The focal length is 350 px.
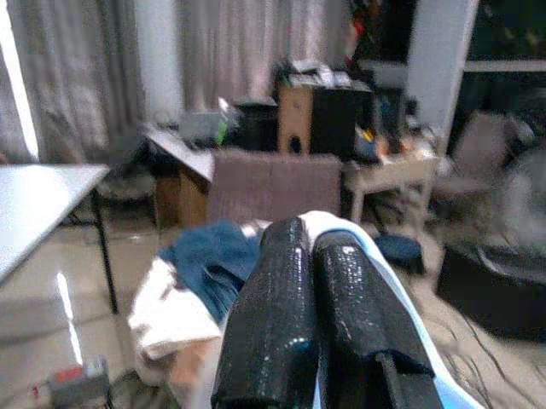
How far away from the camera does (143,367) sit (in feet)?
1.707

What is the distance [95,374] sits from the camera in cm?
118.6

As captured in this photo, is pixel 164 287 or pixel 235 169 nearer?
pixel 164 287

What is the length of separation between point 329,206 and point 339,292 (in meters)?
0.891

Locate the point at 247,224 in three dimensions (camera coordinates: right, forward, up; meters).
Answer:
(-0.076, 0.954, -0.050)

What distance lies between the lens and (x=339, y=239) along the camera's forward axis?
8.1cm

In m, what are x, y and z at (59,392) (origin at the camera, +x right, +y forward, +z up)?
(-0.714, 1.131, -0.614)

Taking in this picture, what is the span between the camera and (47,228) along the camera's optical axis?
34.45 inches

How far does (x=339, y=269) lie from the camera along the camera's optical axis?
0.070m

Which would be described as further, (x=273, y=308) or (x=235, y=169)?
(x=235, y=169)

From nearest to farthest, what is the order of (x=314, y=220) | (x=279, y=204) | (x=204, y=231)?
(x=314, y=220)
(x=204, y=231)
(x=279, y=204)

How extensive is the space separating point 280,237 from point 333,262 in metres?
0.015

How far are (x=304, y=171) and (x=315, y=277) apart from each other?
0.892m

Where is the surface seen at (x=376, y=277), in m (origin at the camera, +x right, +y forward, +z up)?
(0.021, 0.070, -0.014)

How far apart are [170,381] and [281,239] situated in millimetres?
518

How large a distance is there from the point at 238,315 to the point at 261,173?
907 millimetres

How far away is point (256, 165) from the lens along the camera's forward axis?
963mm

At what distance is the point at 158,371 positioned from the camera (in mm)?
514

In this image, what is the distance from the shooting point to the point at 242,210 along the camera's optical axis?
959 millimetres

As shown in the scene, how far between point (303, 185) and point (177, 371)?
1.924 ft

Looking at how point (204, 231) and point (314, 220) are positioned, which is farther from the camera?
point (204, 231)

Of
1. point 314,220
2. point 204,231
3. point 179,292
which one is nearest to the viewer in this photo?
point 314,220

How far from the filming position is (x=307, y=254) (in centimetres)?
7.8
